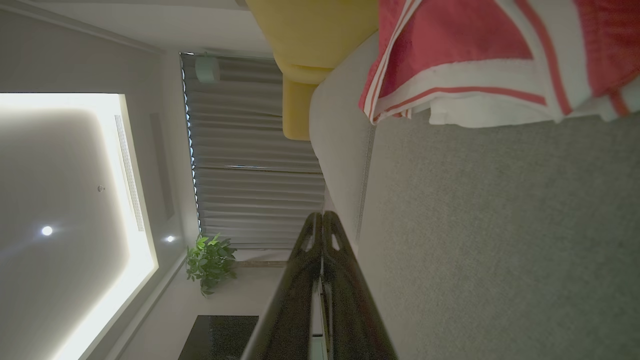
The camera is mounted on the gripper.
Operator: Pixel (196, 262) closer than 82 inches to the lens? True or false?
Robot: false
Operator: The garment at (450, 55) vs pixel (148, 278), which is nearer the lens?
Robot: garment at (450, 55)
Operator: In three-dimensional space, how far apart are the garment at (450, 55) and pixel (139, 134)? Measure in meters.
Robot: 3.567
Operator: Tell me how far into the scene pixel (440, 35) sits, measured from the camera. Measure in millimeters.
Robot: 137
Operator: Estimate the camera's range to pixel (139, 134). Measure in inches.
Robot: 112.4
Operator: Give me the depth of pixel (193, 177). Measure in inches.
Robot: 146.0
